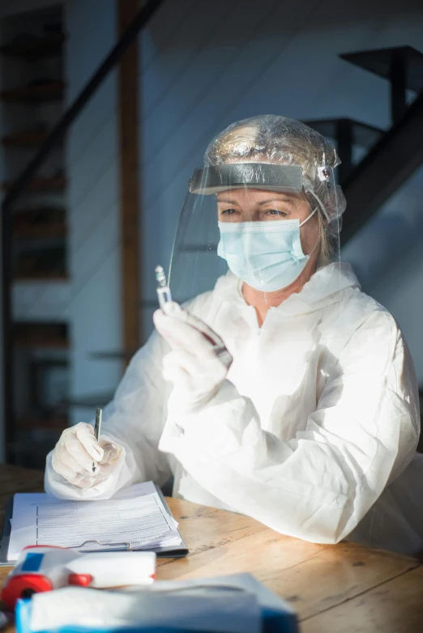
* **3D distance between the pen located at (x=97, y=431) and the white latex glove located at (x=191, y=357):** 0.6 feet
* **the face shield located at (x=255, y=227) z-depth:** 5.3 feet
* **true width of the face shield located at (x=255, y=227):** 0.8 feet
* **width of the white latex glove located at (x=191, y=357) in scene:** 0.3 feet
